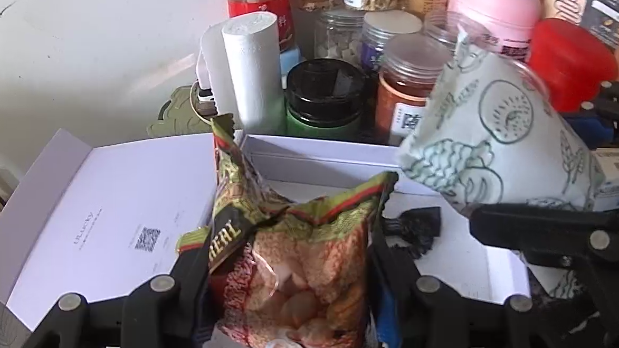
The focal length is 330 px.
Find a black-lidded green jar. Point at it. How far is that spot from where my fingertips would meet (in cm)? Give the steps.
Where the fingertips would meet: pixel (295, 219), depth: about 13.1 cm
Black-lidded green jar: pixel (322, 87), depth: about 32.8 cm
Forward = object depth - fingertip depth = 32.8 - 13.1 = 19.7 cm
Right of the fingertips: about 2.7 cm
Down from the fingertips: about -8.3 cm
Total distance = sqrt(forward^2 + right^2 + down^2) = sqrt(19.7^2 + 2.7^2 + (-8.3)^2) = 21.5 cm
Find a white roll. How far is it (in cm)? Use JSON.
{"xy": [252, 46], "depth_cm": 29.6}
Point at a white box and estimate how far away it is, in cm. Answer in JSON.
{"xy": [70, 227], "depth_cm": 28.6}
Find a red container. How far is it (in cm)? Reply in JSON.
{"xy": [565, 56], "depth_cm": 23.9}
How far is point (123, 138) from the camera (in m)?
0.54
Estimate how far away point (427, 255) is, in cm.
27.6
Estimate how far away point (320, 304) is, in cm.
8.4
